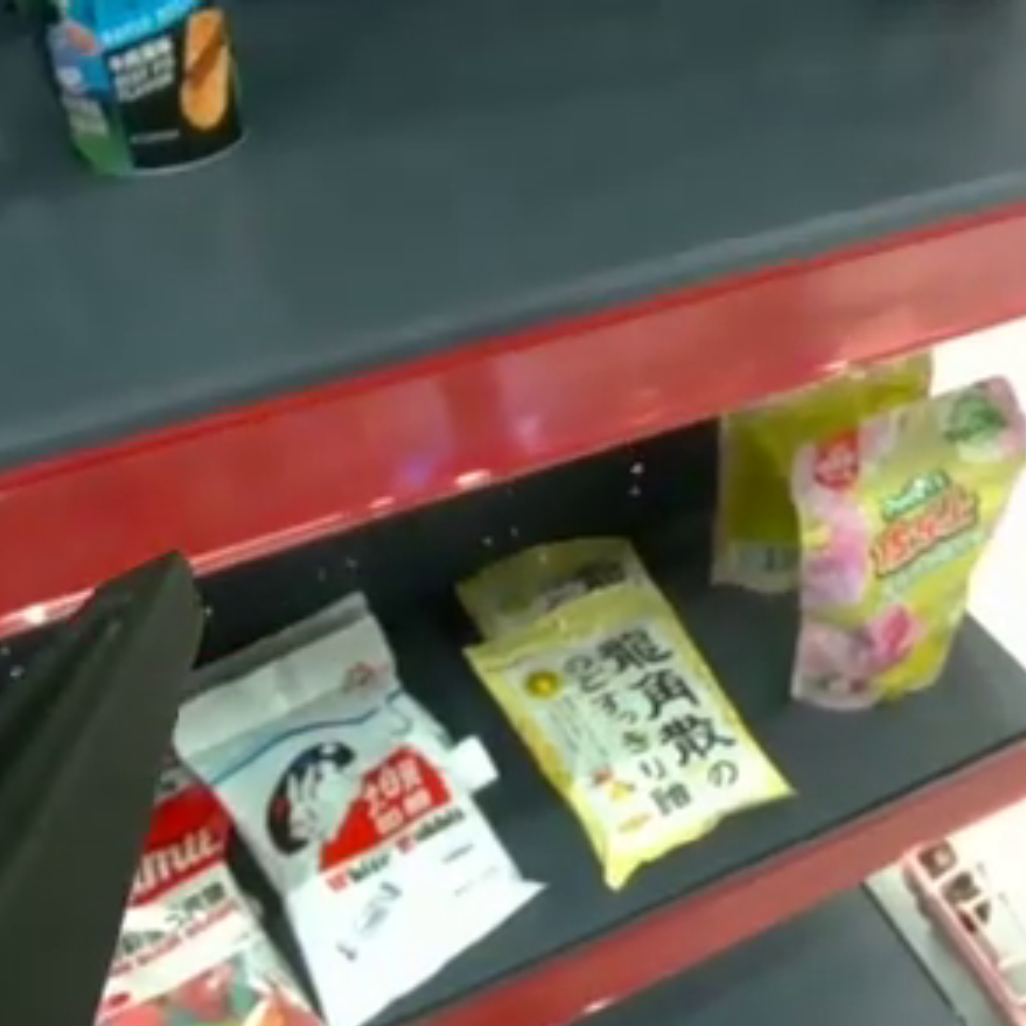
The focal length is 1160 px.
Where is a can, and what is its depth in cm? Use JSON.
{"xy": [131, 120], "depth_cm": 38.9}
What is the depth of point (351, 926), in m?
0.634
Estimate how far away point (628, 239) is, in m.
0.360
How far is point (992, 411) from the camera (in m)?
0.698
